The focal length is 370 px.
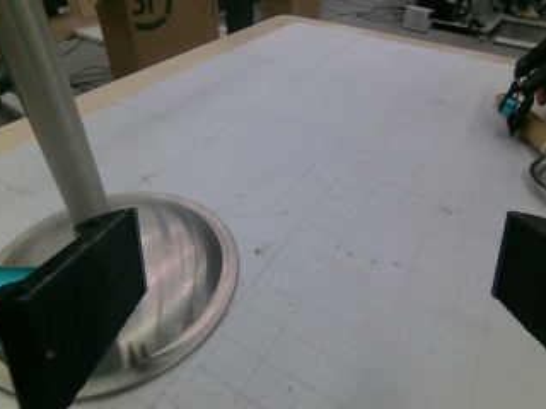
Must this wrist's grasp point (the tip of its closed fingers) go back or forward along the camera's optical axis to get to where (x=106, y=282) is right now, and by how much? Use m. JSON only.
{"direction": "back", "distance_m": 0.035}

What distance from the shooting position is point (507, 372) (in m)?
0.182

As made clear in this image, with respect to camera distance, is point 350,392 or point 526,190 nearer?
point 350,392

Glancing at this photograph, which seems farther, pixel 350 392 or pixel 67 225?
pixel 67 225

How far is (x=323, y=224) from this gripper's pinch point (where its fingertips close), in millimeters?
151

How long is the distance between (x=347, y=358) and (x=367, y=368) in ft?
0.036

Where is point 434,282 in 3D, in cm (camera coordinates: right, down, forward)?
(9.9, 4.8, 22.5)

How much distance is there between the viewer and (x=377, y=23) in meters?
3.031

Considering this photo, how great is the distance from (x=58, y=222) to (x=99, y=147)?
0.100 metres

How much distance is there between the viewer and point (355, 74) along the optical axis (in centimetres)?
47.7

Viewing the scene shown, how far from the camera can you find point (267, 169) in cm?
31.0

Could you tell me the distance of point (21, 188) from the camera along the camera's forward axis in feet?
0.928

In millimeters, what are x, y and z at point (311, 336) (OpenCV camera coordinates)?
(20, 70, 195)

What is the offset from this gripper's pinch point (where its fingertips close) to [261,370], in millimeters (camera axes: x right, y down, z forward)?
(-18, 74, 68)

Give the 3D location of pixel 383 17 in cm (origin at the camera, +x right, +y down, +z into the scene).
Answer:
(95.0, -161.2, 315.6)

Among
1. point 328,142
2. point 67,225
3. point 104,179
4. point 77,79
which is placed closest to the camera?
point 67,225

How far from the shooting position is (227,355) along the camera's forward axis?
0.186 m

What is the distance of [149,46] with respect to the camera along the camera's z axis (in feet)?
5.699

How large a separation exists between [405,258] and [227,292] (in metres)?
0.116

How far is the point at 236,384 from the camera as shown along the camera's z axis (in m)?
0.175

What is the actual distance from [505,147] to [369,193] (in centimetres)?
16.7

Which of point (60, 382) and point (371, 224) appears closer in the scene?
point (60, 382)

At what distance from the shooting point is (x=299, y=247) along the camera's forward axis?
0.243 m

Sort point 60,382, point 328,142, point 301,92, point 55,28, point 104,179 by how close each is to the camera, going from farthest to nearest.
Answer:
point 55,28, point 301,92, point 328,142, point 104,179, point 60,382

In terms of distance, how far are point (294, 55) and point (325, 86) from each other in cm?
10.9

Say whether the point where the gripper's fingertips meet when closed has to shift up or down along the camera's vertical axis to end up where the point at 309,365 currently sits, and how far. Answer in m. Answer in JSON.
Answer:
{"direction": "down", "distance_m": 0.073}

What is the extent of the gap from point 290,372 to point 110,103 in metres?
0.339
